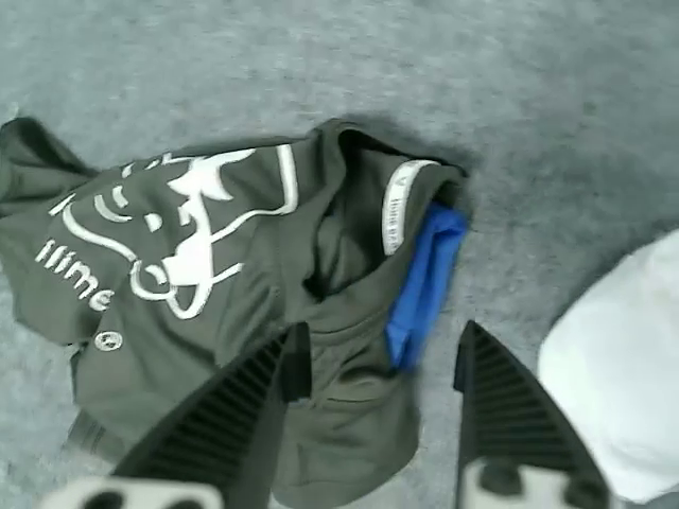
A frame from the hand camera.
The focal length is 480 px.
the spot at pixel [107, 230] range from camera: 26.2 cm
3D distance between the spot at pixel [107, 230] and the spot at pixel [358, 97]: 16.0 cm
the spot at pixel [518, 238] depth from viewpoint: 26.5 cm
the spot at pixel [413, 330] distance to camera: 24.7 cm
